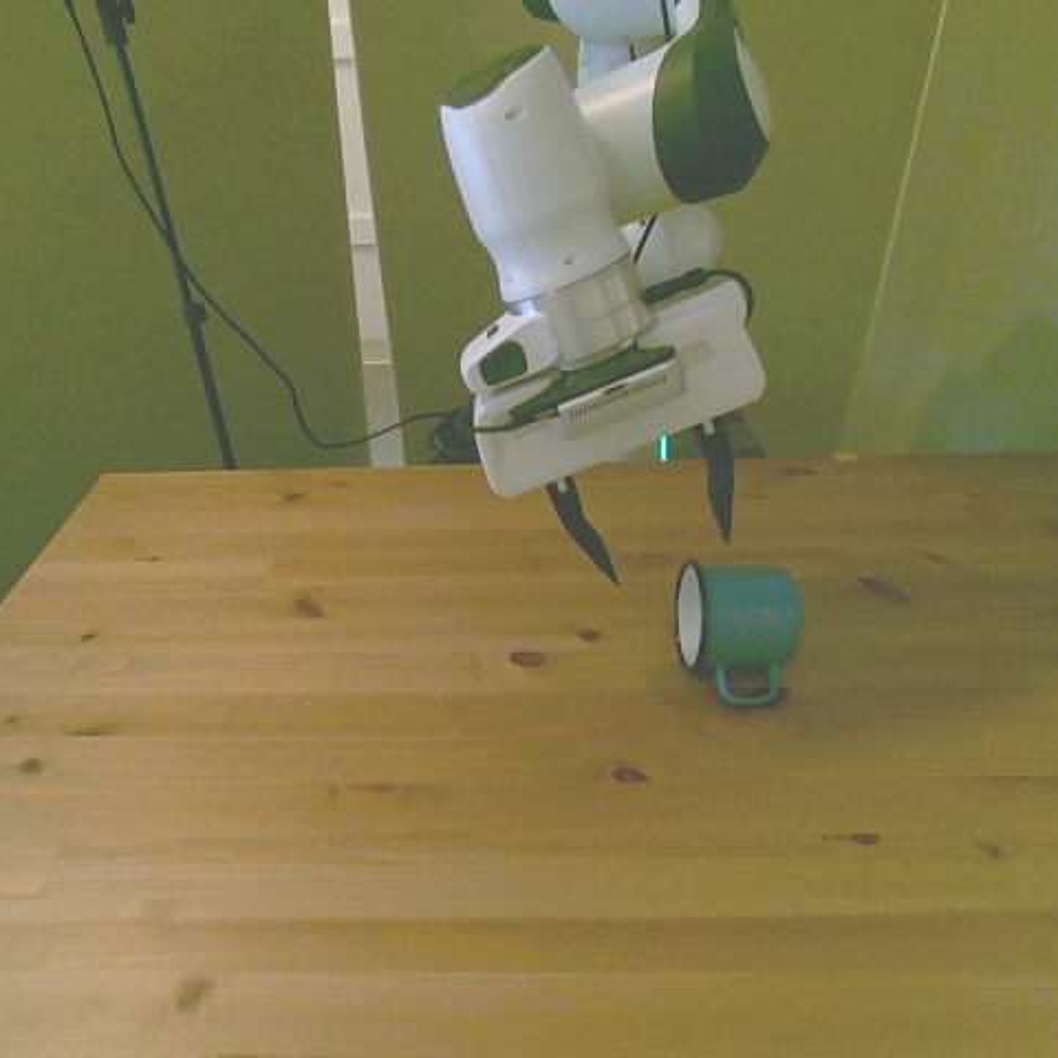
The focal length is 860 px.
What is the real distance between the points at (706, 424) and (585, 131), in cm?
20.5
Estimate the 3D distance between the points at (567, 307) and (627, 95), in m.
0.139
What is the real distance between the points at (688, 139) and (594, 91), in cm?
7.8
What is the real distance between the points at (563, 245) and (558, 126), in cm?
6.5
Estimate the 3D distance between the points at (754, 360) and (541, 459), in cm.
15.5
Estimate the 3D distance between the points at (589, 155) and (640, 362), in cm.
13.3
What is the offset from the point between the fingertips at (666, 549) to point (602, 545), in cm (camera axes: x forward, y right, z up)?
-1.5, -5.0, 0.4
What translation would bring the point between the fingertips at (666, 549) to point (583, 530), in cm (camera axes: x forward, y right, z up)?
-2.0, -6.5, 1.5
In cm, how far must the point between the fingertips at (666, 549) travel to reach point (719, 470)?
7.4
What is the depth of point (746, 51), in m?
0.527
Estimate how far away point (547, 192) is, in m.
0.501
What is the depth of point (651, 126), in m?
0.531
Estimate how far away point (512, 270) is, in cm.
53.5
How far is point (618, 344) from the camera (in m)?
0.556
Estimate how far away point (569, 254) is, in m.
0.518
